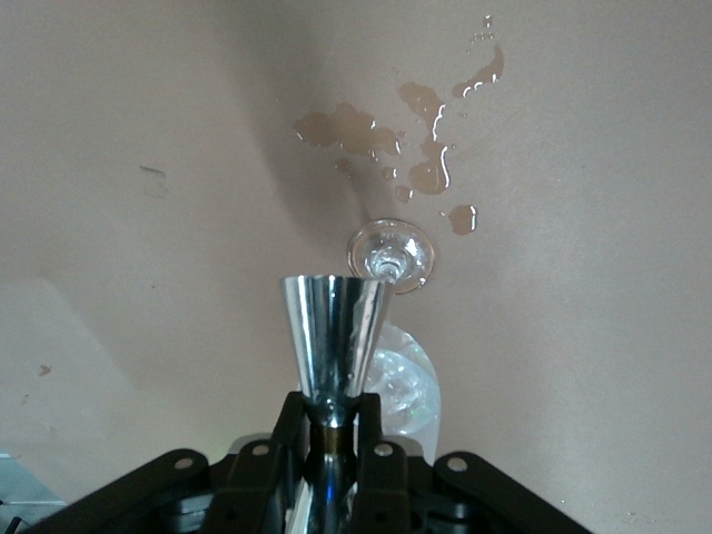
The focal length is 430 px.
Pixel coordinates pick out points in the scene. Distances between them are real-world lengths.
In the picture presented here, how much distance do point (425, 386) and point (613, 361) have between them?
0.219m

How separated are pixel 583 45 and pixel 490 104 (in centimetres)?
5.7

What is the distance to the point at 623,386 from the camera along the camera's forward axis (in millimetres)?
383

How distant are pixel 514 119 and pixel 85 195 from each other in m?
0.336

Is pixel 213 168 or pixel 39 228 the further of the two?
pixel 39 228

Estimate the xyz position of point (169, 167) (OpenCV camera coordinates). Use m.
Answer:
(-0.145, -0.079, 0.327)

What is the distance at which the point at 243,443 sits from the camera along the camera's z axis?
132mm

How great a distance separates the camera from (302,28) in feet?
0.851

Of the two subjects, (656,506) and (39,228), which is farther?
(656,506)

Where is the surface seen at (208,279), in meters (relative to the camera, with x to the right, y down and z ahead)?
(-0.135, 0.007, 0.386)

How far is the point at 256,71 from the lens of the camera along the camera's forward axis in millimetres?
278

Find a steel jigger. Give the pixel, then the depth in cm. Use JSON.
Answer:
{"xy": [332, 339], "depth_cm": 13.8}

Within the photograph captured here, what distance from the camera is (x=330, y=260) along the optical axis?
13.95 inches

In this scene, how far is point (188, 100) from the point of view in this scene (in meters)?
0.295

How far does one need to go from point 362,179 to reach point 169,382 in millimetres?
334

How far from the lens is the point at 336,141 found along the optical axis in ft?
0.972

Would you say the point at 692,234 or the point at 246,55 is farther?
the point at 692,234

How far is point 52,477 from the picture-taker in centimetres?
67.0
